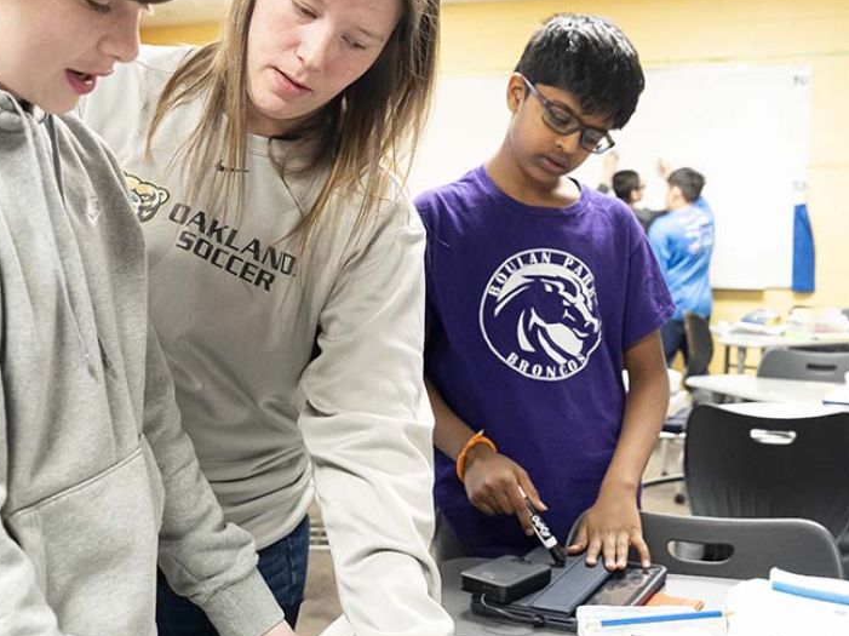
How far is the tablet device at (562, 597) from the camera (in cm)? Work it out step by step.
Opposite edges: (461, 573), (655, 594)
Physical size ≈ 23.4 cm
Size in pixels = √((655 - 461)² + (594 - 573)²) = 195 px
Focal length ≈ 1120 px
Distance = focal length × physical size / size in pixels = 1120 × 23.4 / 195 = 134.4 cm
